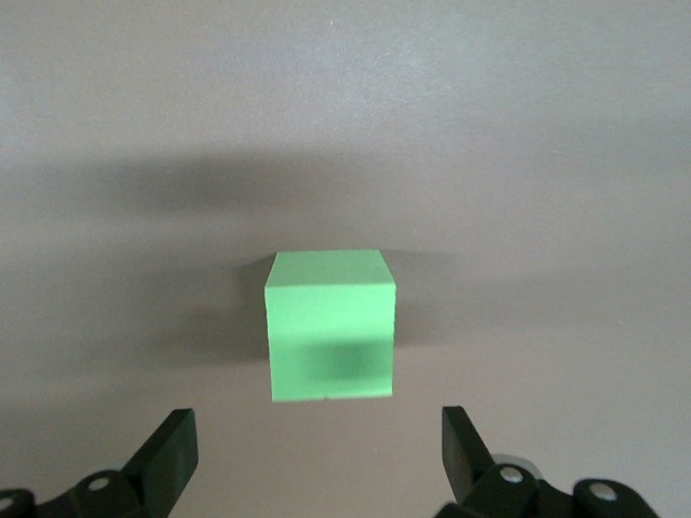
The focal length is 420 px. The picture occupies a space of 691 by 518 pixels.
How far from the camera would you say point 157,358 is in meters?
0.255

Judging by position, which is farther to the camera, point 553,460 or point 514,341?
point 553,460

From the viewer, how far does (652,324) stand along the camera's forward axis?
0.878 ft

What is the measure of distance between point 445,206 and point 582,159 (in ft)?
0.263

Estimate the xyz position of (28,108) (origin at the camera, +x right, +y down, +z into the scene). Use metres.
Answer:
(-0.160, -0.076, 0.207)

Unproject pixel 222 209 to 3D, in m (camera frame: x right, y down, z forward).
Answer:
(-0.069, -0.028, 0.229)

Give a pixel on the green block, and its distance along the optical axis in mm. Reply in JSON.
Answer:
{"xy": [329, 325], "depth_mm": 185}

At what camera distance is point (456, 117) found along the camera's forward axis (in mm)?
220

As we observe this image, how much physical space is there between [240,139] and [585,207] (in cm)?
19.7

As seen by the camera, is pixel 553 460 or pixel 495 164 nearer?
pixel 495 164

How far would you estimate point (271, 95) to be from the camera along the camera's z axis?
0.211m

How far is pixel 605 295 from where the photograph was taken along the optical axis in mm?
259

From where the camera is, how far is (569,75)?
216 mm

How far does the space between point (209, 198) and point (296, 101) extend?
6.9cm

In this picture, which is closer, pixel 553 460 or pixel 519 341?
pixel 519 341

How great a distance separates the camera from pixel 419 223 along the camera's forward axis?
237mm

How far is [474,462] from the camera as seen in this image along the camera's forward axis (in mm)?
114

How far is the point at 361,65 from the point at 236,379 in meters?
0.197
